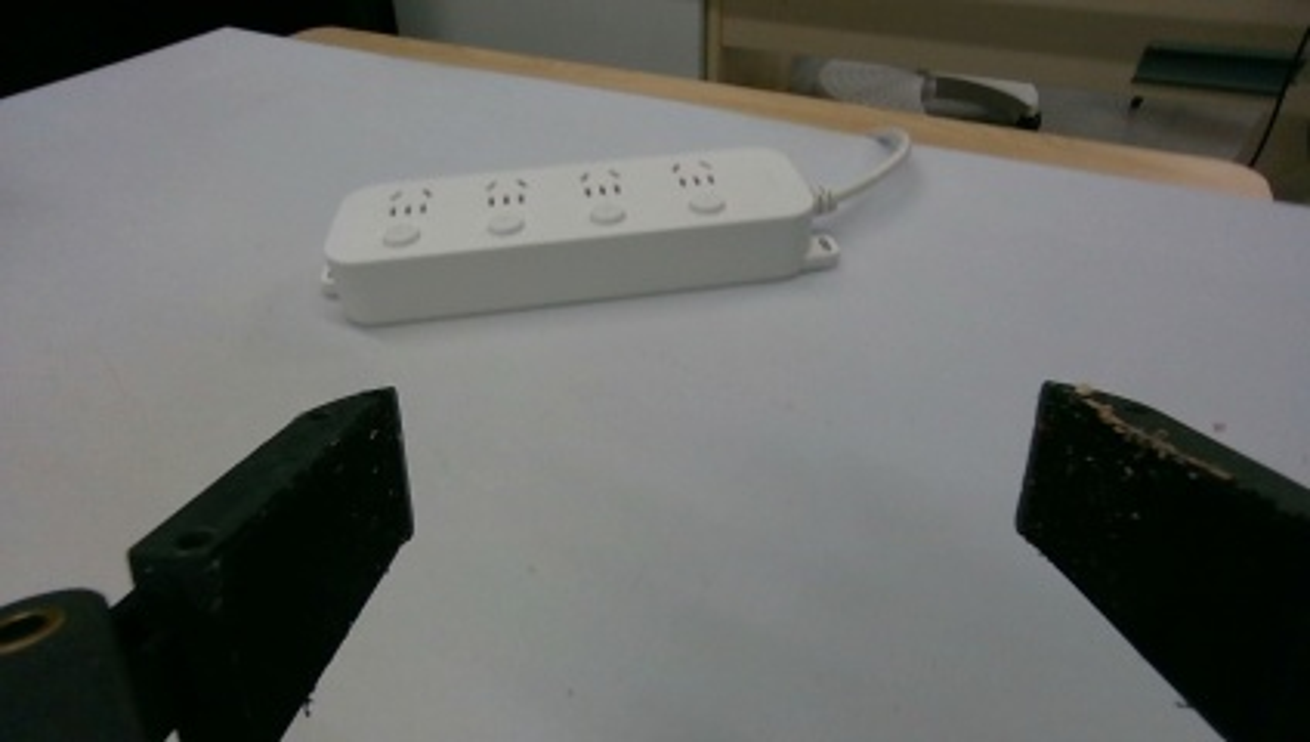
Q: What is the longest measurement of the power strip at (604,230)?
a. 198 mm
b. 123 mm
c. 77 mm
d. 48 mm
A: a
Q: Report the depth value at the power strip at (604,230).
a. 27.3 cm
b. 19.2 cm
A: a
